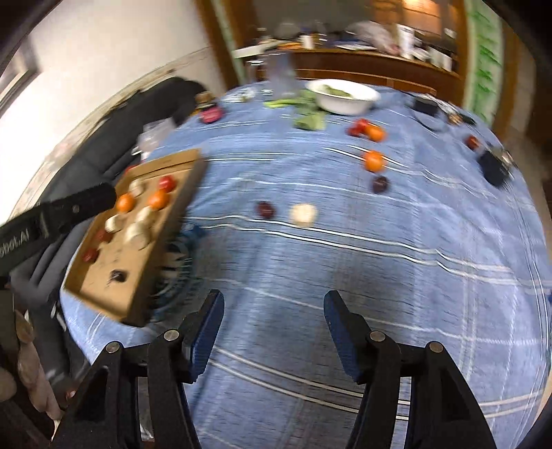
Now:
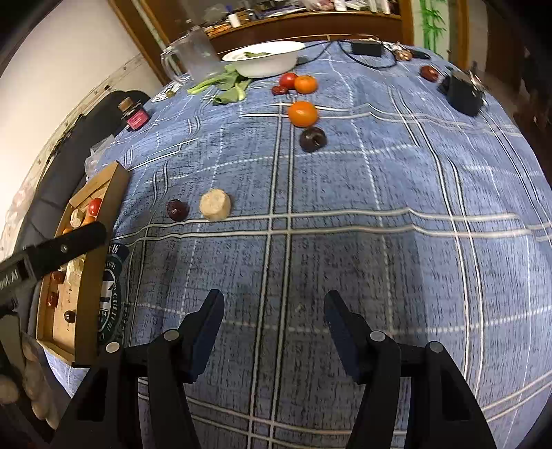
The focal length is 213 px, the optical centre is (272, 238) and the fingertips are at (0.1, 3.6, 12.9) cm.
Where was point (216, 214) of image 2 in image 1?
[303, 223]
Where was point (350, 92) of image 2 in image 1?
[409, 150]
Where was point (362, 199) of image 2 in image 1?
[407, 237]
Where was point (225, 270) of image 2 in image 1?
[305, 266]
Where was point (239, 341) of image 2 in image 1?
[310, 319]
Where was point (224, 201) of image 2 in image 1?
[313, 215]
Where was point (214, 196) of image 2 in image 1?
[304, 209]
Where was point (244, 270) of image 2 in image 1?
[321, 269]
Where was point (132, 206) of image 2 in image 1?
[213, 194]
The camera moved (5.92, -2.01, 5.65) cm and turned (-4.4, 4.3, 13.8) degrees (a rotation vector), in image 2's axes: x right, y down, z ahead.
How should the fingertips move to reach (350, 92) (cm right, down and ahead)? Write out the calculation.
In image 1: (409, 150)
Lens distortion: too large to triangulate
Depth: about 21.1 cm
Right of the camera: about 9.9 cm
Down from the camera: about -18.7 cm
Offset = (right, down, depth) - fingertips = (9.9, -18.7, 21.1) - (0.1, 3.6, 12.9) = (9.8, -22.3, 8.2) cm
Between the fingers? no
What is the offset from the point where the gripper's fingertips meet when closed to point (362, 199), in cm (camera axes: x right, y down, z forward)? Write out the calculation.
In image 1: (407, 237)
Lens distortion: too large to triangulate
Depth: about 15.6 cm
Right of the camera: about 7.1 cm
Down from the camera: about -3.1 cm
Offset = (right, down, depth) - fingertips = (7.1, -3.1, 15.6) - (0.1, 3.6, 12.9) = (7.0, -6.7, 2.7) cm
Between the fingers? no
